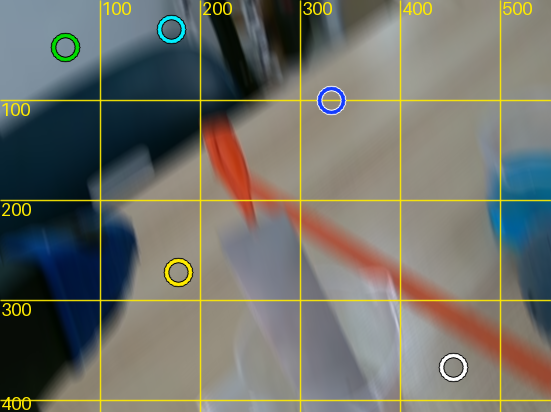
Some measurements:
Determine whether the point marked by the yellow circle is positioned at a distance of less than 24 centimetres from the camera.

no

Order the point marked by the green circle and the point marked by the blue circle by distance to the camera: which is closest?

the point marked by the blue circle

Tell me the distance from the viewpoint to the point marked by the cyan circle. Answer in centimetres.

182.2 centimetres

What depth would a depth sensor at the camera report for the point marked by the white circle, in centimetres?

31.1 centimetres

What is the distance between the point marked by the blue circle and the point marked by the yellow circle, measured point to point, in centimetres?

29.4 centimetres

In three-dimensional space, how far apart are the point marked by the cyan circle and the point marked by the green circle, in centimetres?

51.9 centimetres

